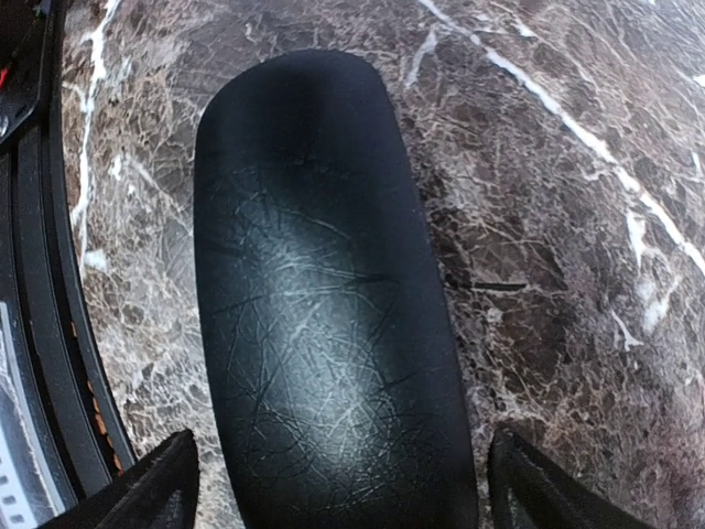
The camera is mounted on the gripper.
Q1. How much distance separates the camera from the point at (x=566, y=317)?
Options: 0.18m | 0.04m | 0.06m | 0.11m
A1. 0.11m

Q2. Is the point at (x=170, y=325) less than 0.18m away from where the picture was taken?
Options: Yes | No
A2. Yes

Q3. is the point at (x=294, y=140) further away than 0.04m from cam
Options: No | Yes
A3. Yes

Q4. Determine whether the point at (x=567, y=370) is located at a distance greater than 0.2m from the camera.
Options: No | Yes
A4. No

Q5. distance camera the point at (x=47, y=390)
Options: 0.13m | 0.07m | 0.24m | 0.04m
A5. 0.13m

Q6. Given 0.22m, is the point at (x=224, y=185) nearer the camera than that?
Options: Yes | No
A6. Yes

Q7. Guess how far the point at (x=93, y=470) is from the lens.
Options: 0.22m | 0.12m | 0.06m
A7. 0.12m

